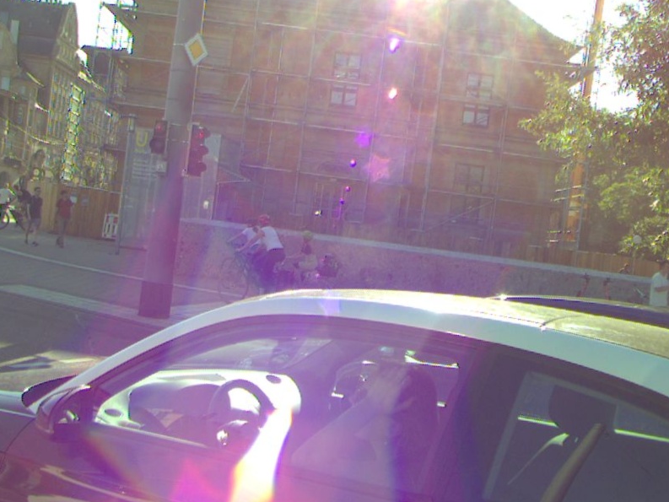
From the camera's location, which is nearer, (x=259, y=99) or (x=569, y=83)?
(x=569, y=83)

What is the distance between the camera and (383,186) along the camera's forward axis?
123 ft

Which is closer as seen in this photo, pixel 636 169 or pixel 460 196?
pixel 636 169

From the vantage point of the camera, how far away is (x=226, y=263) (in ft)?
62.2

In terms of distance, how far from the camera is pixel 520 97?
125 ft

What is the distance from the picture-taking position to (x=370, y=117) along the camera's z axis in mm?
37258

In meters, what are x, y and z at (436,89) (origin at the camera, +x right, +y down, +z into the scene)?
(4.68, -7.15, 38.18)

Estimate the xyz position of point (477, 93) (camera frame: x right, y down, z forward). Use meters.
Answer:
(6.56, -6.93, 38.04)

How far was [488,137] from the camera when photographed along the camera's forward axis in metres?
37.6

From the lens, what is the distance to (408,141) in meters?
36.8

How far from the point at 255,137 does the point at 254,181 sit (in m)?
1.99

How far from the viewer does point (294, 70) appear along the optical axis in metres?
37.3

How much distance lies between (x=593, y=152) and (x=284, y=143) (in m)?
27.6

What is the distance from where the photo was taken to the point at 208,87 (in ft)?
125

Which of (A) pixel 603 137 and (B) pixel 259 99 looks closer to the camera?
(A) pixel 603 137

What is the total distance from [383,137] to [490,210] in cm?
600

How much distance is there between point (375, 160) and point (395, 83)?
11.3 ft

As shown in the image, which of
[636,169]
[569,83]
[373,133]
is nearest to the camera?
[569,83]

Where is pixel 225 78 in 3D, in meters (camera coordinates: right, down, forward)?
(-4.98, -7.60, 38.08)

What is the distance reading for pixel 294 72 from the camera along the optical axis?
3720 centimetres

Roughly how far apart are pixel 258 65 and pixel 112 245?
459 inches

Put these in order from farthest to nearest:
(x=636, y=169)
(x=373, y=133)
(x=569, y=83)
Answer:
1. (x=373, y=133)
2. (x=636, y=169)
3. (x=569, y=83)

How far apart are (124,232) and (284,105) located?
11.0 meters
